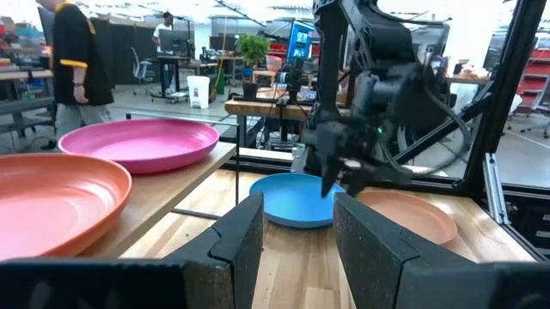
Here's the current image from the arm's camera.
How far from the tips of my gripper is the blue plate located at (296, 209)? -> 17.6 inches.
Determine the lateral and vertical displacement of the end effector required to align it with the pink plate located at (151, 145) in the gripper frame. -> 7.5 inches to the left, then 2.5 inches down.
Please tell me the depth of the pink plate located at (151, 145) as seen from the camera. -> 15.7 inches.
